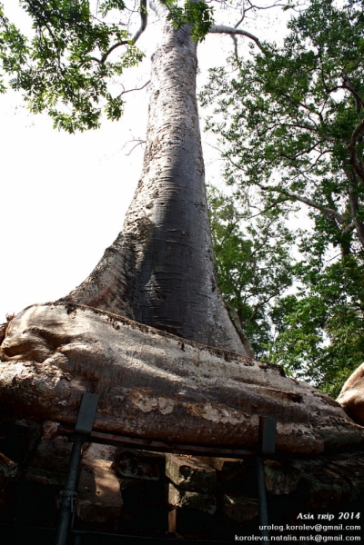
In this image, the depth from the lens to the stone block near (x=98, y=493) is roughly 4.84 m.
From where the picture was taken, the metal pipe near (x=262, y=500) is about 4.54 m away.
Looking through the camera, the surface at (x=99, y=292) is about 6.73 m away.
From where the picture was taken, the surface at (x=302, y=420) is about 5.33 m away.
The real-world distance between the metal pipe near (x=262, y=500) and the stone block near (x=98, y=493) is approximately 1.41 m.
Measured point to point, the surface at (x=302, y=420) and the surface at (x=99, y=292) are 2.82 m apart.
